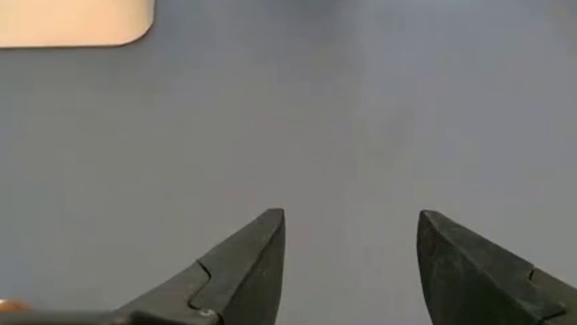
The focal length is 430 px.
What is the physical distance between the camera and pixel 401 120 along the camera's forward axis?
26.8 cm

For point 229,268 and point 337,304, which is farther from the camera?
point 337,304

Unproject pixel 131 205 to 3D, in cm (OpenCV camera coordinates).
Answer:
(-8.2, 2.2, 23.0)

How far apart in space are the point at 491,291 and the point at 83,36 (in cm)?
27.6

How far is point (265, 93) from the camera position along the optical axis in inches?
10.69

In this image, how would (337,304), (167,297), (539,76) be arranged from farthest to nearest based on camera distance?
(539,76) > (337,304) > (167,297)

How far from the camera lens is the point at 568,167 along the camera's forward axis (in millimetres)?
259

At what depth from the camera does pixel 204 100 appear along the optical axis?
266 millimetres

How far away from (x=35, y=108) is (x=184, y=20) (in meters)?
0.108

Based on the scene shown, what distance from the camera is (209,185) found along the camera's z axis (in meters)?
0.239

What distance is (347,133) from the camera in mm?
261

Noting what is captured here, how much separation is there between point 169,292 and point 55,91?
240mm

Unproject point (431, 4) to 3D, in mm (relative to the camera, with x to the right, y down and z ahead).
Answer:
(110, -122, 324)

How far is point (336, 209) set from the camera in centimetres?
23.7

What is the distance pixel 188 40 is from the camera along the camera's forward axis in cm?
28.8

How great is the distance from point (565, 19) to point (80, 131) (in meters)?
0.362

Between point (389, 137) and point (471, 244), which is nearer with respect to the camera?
point (471, 244)

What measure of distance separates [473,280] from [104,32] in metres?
0.264

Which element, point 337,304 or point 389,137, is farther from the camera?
point 389,137

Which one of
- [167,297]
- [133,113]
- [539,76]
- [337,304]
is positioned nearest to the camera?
[167,297]

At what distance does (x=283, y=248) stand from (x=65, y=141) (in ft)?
0.642

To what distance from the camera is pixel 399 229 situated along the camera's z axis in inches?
9.18

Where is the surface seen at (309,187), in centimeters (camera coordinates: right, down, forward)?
(1.2, 1.4, 24.2)
